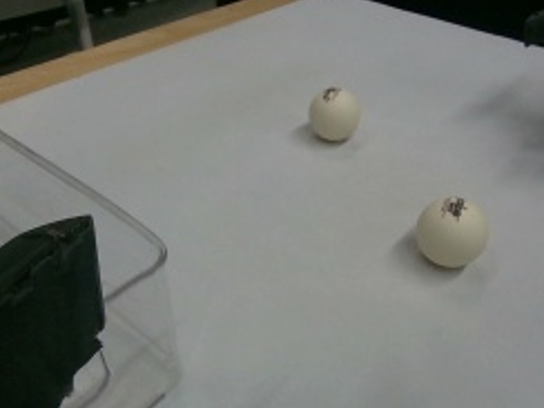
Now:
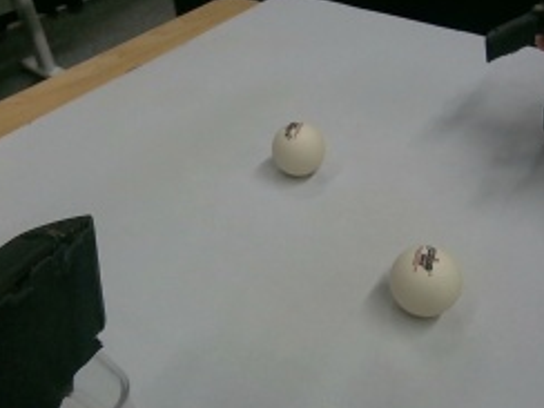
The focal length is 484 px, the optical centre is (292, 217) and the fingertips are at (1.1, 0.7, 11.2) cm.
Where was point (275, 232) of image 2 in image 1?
[306, 186]
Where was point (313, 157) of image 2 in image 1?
[348, 122]
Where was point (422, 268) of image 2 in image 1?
[450, 214]
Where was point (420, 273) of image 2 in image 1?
[448, 219]
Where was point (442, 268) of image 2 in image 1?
[470, 216]
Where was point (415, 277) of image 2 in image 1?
[443, 224]
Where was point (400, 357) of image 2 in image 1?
[422, 302]
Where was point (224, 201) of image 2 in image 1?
[258, 156]
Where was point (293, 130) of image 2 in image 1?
[331, 93]
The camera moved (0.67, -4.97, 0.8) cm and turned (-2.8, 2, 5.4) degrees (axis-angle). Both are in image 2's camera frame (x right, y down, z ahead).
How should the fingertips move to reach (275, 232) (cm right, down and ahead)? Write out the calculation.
Match in image 1: (306, 186)
Lens distortion: small
Without the rotation = (306, 186) rotated by (2.8, -2, -5.4) degrees = (285, 162)
Parallax in y = 162 - 232 = -70 px
Pixels from centre = 162 - 217 = -55 px
Depth = (focal length * move down - pixels from centre * move ahead) / parallax = (484 * (-4.97) - (-55) * 0.8) / (-70) = (-2405.48 - (-44)) / (-70) = -2361.48 / (-70) = 33.7 cm
Right of the camera = (x - centre x) * depth / focal length = (275 - 292) * 33.7 / 484 = -1.2 cm
Down from the camera = (y - centre y) * depth / focal length = (232 - 217) * 33.7 / 484 = 1.0 cm
From the fingertips = (right, down, depth) - fingertips = (-1.2, 1.0, 33.7) - (1.1, 0.7, 11.2) = (-2.3, 0.3, 22.5) cm
Between the fingers? no
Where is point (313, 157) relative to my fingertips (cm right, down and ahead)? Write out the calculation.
Match in image 1: (348, 122)
Lens distortion: small
Without the rotation = (348, 122) rotated by (2.8, -2, -5.4) degrees = (321, 93)
Parallax in y = 93 - 157 = -64 px
Pixels from centre = 93 - 217 = -124 px
Depth = (focal length * move down - pixels from centre * move ahead) / parallax = (484 * (-4.97) - (-124) * 0.8) / (-64) = (-2405.48 - (-99.2)) / (-64) = -2306.28 / (-64) = 36.0 cm
Right of the camera = (x - centre x) * depth / focal length = (313 - 292) * 36.0 / 484 = 1.6 cm
Down from the camera = (y - centre y) * depth / focal length = (157 - 217) * 36.0 / 484 = -4.5 cm
From the fingertips = (right, down, depth) - fingertips = (1.6, -4.5, 36.0) - (1.1, 0.7, 11.2) = (0.5, -5.2, 24.8) cm
Between the fingers? no
